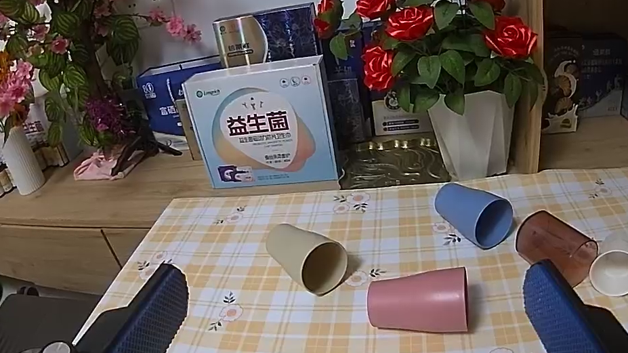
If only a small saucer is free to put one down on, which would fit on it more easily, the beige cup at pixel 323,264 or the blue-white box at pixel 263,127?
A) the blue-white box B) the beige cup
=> B
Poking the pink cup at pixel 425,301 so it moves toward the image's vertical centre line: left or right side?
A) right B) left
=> A
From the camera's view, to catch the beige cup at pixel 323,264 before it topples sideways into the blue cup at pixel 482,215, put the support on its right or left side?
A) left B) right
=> B
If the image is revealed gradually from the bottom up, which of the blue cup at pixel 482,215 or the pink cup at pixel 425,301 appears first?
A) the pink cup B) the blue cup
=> A
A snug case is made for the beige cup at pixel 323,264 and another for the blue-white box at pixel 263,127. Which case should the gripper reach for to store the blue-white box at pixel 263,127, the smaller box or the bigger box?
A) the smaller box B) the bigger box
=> B
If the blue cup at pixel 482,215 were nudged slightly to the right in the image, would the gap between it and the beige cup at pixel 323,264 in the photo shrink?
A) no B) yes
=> A
